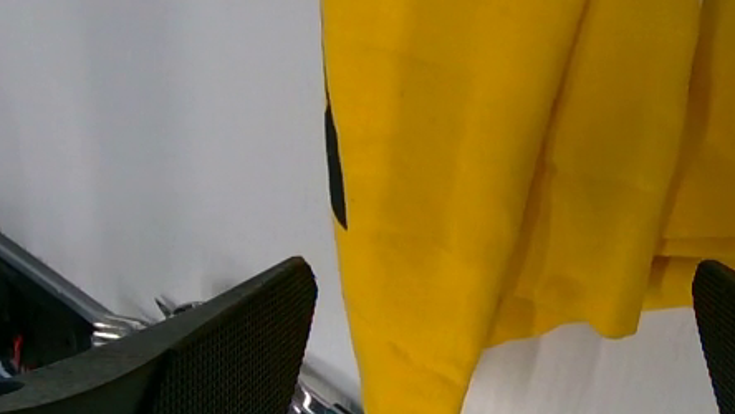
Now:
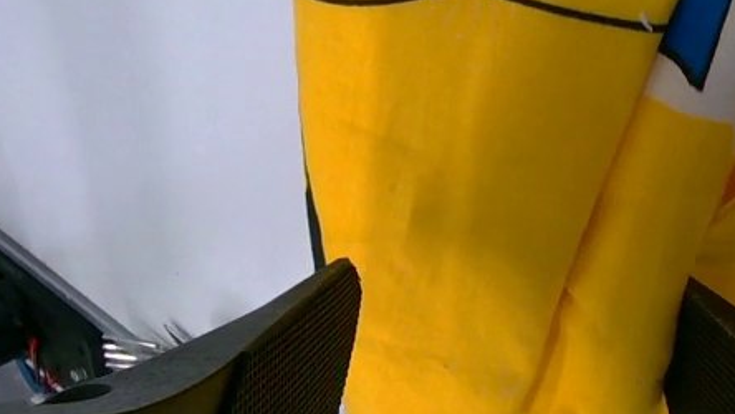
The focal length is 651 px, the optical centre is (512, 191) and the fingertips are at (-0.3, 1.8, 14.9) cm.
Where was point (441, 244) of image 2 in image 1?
[437, 134]
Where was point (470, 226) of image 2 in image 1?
[461, 113]
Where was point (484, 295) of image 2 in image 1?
[472, 172]
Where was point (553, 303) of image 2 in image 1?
[532, 167]
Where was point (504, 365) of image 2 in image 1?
[491, 232]
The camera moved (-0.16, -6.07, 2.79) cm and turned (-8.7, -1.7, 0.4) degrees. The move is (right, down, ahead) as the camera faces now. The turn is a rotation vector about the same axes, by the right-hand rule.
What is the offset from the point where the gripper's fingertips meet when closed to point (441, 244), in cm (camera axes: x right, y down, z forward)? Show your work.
Same point in image 1: (437, 134)
Lens distortion: small
Without the rotation = (437, 134) rotated by (8.7, 1.7, -0.4) degrees = (454, 33)
Disparity in y = 33 - 244 = -211 px
Pixels from centre = 33 - 191 = -158 px
Depth = (focal length · move down - pixels from centre · move ahead) / disparity = (651 · (-6.07) - (-158) · 2.79) / (-211) = (-3951.57 - (-440.82)) / (-211) = -3510.75 / (-211) = 16.6 cm
Right of the camera = (x - centre x) · depth / focal length = (441 - 512) · 16.6 / 651 = -1.8 cm
Down from the camera = (y - centre y) · depth / focal length = (244 - 191) · 16.6 / 651 = 1.4 cm
Offset = (right, down, depth) - fingertips = (-1.8, 1.4, 16.6) - (-0.3, 1.8, 14.9) = (-1.5, -0.4, 1.7) cm
Would the fingertips close on that exact spot? maybe
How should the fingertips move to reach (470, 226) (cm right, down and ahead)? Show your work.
Same point in image 1: (461, 113)
Lens distortion: small
Without the rotation = (461, 113) rotated by (8.7, 1.7, -0.4) degrees = (478, 11)
Disparity in y = 11 - 226 = -215 px
Pixels from centre = 11 - 191 = -180 px
Depth = (focal length · move down - pixels from centre · move ahead) / disparity = (651 · (-6.07) - (-180) · 2.79) / (-215) = (-3951.57 - (-502.2)) / (-215) = -3449.37 / (-215) = 16.0 cm
Right of the camera = (x - centre x) · depth / focal length = (470 - 512) · 16.0 / 651 = -1.0 cm
Down from the camera = (y - centre y) · depth / focal length = (226 - 191) · 16.0 / 651 = 0.9 cm
Offset = (right, down, depth) - fingertips = (-1.0, 0.9, 16.0) - (-0.3, 1.8, 14.9) = (-0.7, -0.9, 1.1) cm
Would the fingertips close on that exact spot? maybe
